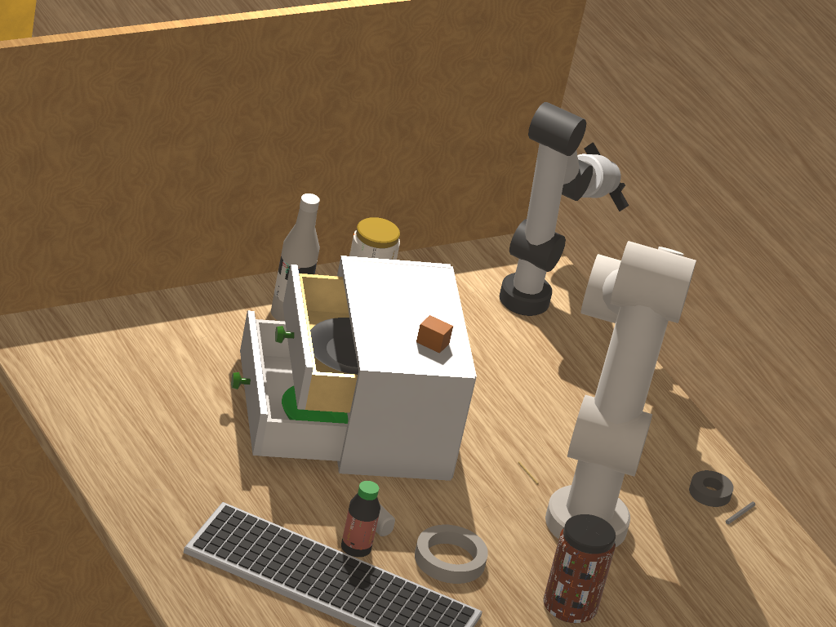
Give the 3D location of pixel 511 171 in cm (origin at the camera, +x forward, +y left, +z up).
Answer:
(565.1, -16.3, 24.7)

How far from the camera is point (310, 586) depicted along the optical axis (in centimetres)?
479.3

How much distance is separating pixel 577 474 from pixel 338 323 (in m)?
0.474

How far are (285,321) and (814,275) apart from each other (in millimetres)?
2522

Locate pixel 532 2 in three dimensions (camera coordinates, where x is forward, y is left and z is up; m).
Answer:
(5.434, -0.192, 0.521)

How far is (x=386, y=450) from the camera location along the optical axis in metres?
5.028

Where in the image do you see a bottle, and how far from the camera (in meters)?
(362, 521), 4.848 meters

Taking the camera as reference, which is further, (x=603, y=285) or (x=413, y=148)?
(x=413, y=148)

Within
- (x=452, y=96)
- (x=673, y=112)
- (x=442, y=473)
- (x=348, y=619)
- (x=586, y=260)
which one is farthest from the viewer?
(x=673, y=112)

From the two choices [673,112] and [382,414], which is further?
[673,112]

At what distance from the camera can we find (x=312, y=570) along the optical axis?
15.810 ft

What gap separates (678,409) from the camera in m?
5.340

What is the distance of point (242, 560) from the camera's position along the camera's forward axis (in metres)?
4.809

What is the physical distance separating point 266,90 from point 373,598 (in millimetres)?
935

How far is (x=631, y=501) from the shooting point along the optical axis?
511.8 cm

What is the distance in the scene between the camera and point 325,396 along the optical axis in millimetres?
4973

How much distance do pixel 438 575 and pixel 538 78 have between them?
105.7cm

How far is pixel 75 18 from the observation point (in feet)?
25.437
